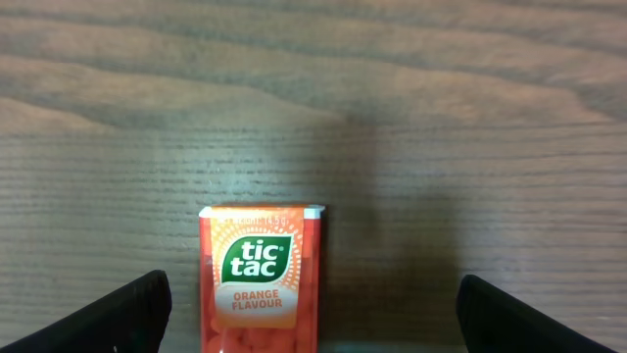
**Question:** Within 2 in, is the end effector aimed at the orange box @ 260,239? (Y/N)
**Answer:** Y.

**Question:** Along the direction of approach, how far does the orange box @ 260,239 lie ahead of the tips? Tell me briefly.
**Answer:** Looking down the gripper's axis, the fingertips are behind the orange box @ 260,239 by 0.008 m.

